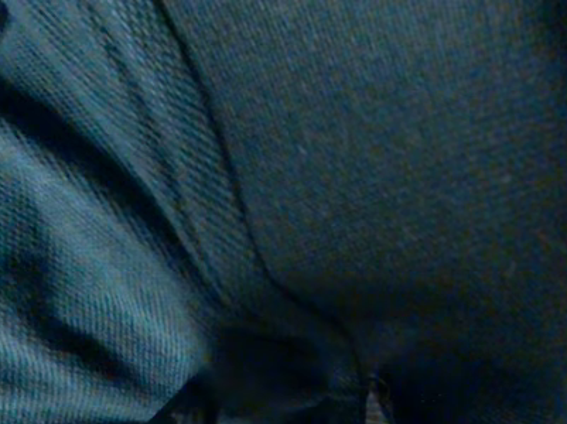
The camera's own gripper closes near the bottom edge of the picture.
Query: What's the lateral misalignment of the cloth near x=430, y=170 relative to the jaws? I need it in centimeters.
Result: 2.5 cm to the right
